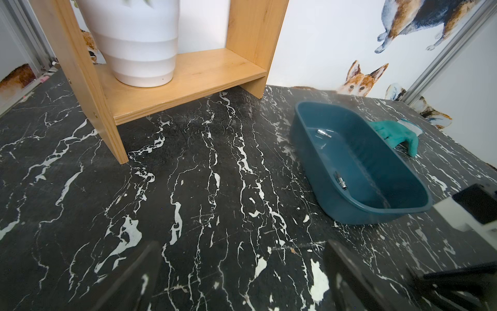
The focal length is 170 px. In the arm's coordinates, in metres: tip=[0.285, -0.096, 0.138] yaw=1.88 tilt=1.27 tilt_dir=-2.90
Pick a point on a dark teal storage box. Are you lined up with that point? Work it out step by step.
Dark teal storage box: at (385, 192)
Where the gripper would land if it went straight down: (218, 294)
Offset right in the picture: about 0.285 m
Offset up in the picture: about 0.143 m
Picture right, in the arm's axes = (cos(yaw), sin(yaw)) = (cos(1.88), sin(1.88)) = (-0.304, 0.953)
Picture up, in the arm's axes = (-sin(yaw), cos(yaw)) = (-0.953, -0.304)
Move = offset right * picture right + offset up * picture up = 0.285 * (-0.304, 0.953) + 0.143 * (-0.953, -0.304) = (-0.223, 0.228) m
Goal = tip + move = (0.285, -0.096) + (-0.223, 0.228) = (0.062, 0.132) m
Distance to move = sqrt((-0.223)^2 + 0.228^2) = 0.319 m
Lined up (within 0.02 m)? 0.319 >= 0.02, so no
